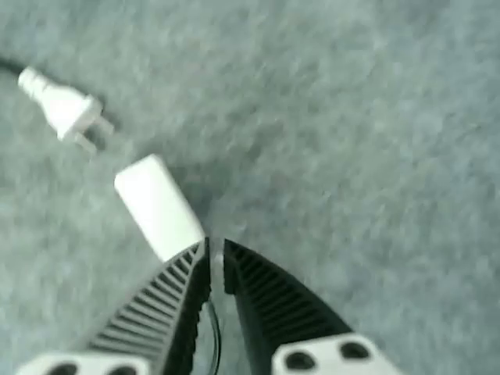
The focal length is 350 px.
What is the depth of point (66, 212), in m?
0.177
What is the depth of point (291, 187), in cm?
17.7
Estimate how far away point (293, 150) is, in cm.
17.8
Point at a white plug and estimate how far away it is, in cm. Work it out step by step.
Pixel: (72, 111)
Edge pixels: (54, 129), (73, 88)
Span in pixels = √((73 − 54)² + (129 − 88)²) = 45 px
Real span ≈ 2.2 cm
Distance from the camera = focal length × real span ÷ span in pixels = 350 × 2.2 ÷ 45 = 17.1 cm
